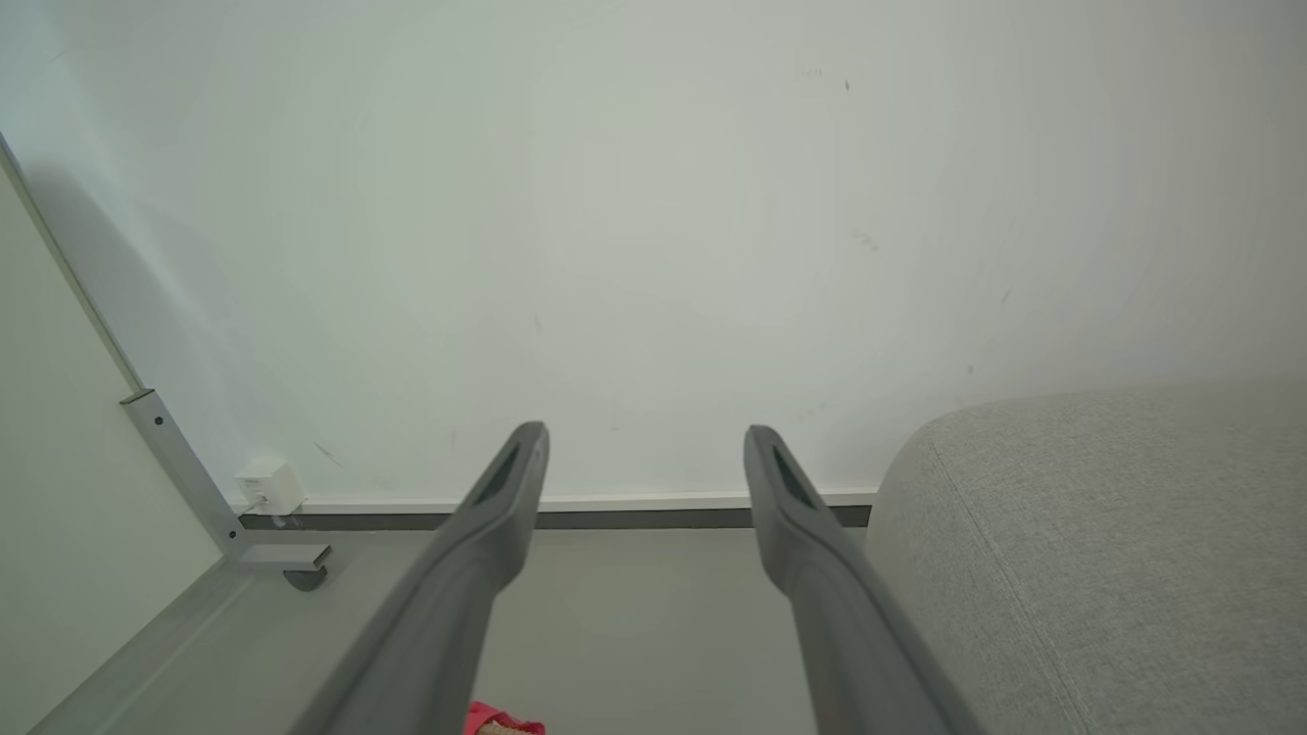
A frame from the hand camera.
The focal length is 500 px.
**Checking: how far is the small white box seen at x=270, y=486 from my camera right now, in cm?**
89.9

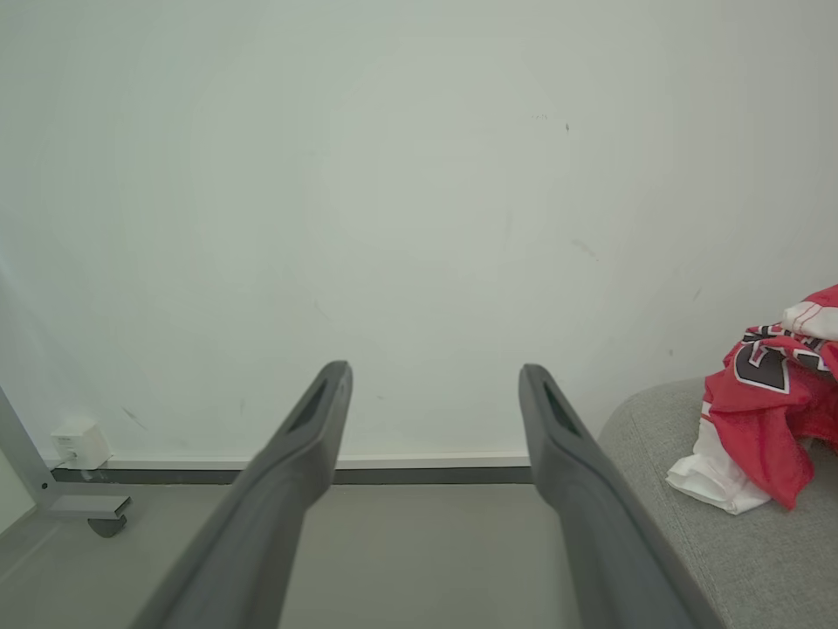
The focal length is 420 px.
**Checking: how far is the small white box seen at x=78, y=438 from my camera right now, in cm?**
87.0

